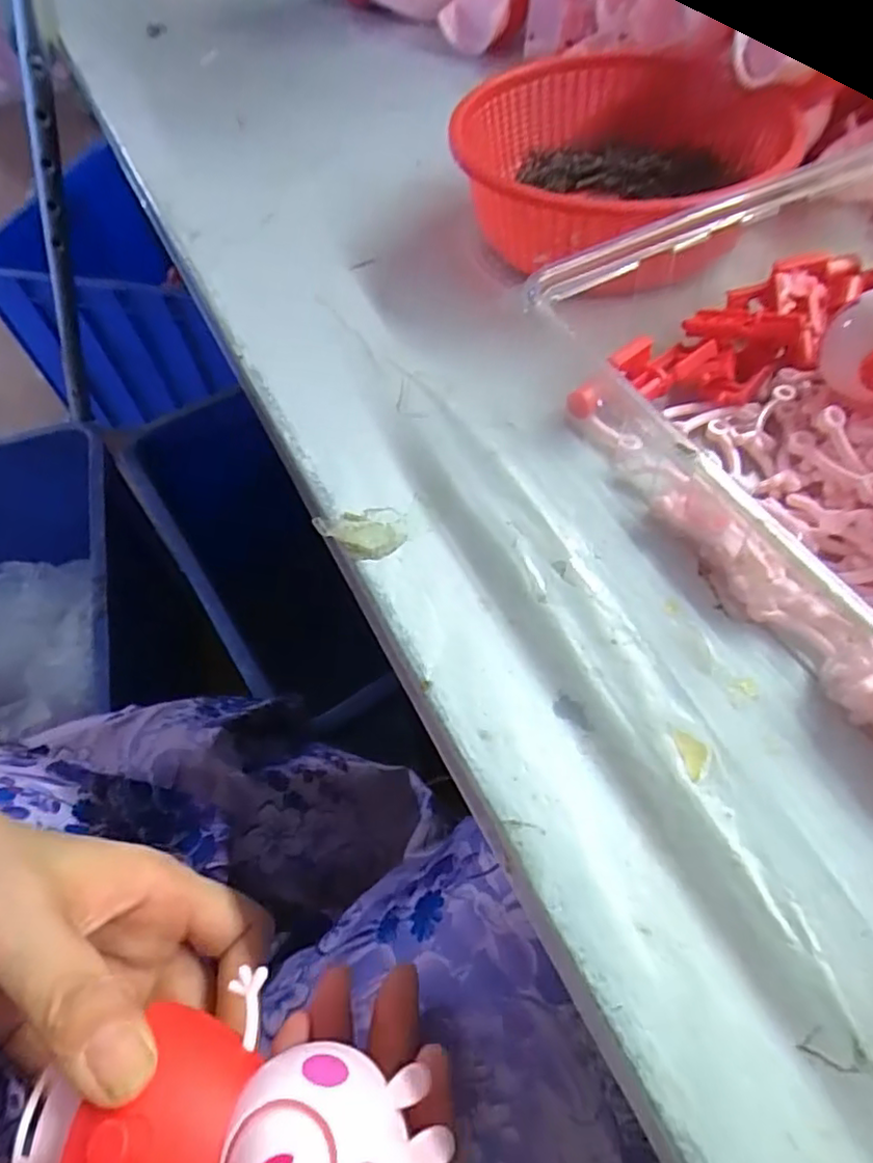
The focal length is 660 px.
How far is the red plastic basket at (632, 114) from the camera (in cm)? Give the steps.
Opposite edges: (448, 146), (805, 146)
True span: about 15.0 cm
Apparent span = 805 - 448 = 357 px
Distance = focal length * true span / apparent span = 660 * 15.0 / 357 = 27.7 cm
